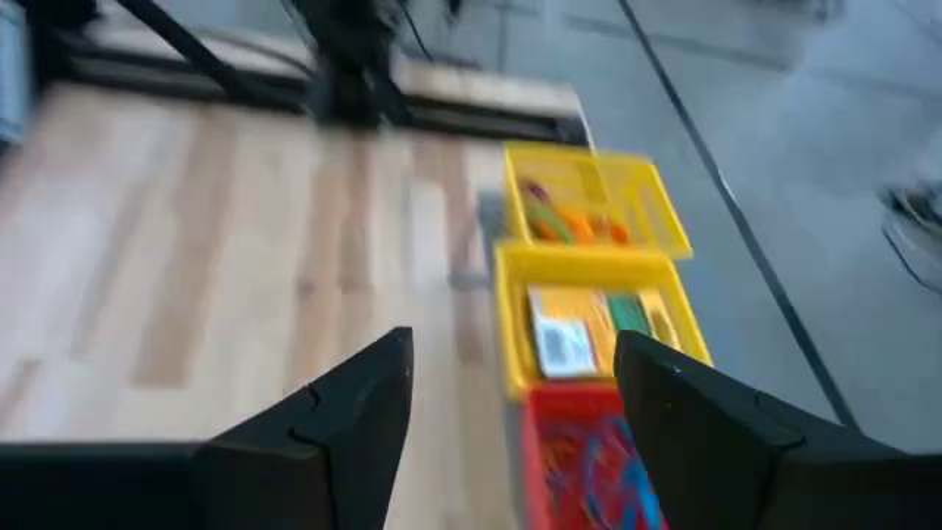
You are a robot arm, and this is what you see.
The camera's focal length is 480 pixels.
<question>How big a vertical shift, in the gripper's own frame, aims the gripper at the red basket at (570, 410)? I need it in centimeters.</question>
<answer>15.2cm down</answer>
<question>Are my fingertips within 64cm of the yellow basket at (599, 267)? True or false?</question>
<answer>True</answer>
<question>How far does the red basket at (570, 410) lie from the point of view of this shot? I need it in centimeters.</question>
<answer>32.8cm</answer>
<question>From the wrist camera, does the red basket at (570, 410) show up left or right of the gripper?</question>
<answer>Right</answer>
